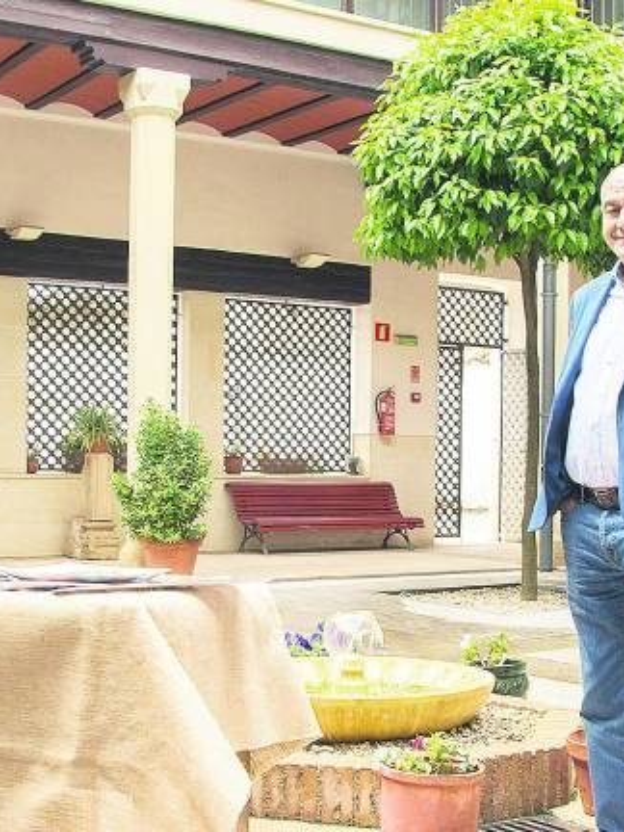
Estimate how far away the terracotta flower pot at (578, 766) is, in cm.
411.7
